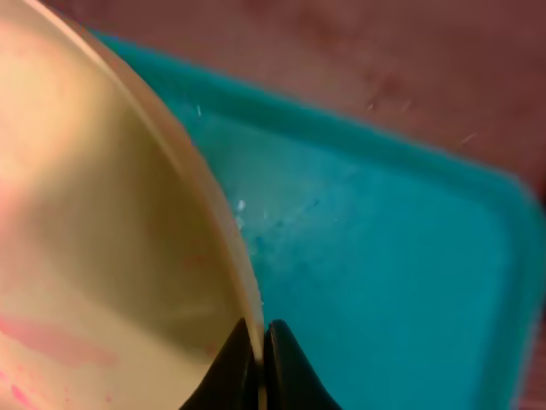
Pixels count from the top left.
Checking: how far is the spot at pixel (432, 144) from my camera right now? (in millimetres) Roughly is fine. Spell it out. Two hundred nine millimetres
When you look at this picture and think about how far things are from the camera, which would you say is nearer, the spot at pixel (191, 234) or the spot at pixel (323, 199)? The spot at pixel (191, 234)
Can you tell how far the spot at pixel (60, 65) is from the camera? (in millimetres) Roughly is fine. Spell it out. Ninety-one millimetres
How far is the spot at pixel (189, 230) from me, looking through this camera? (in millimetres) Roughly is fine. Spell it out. Ninety-seven millimetres
